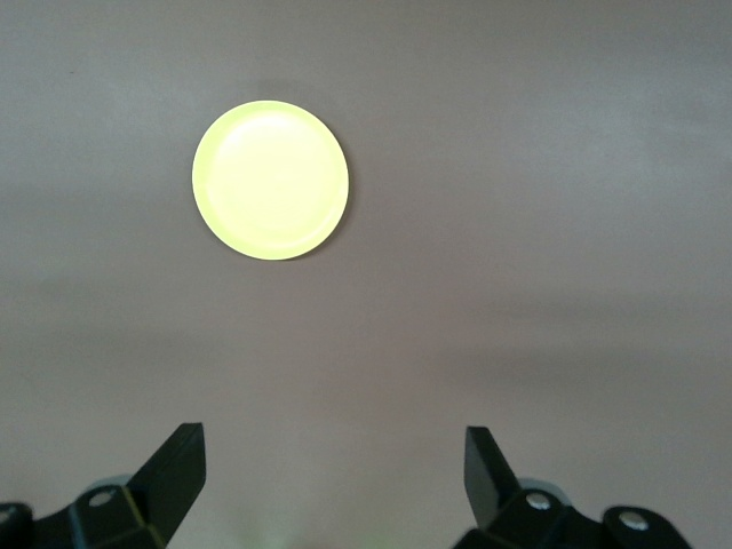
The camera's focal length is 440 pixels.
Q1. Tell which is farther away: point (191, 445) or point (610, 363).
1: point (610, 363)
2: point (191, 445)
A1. 1

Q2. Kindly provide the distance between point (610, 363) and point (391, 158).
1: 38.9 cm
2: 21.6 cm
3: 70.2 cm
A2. 1

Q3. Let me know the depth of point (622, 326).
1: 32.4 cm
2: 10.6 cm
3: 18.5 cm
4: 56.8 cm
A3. 4

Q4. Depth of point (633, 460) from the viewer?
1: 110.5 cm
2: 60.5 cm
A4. 2

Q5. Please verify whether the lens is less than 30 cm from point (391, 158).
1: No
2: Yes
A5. 1

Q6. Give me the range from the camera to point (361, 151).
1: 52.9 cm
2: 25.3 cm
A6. 1

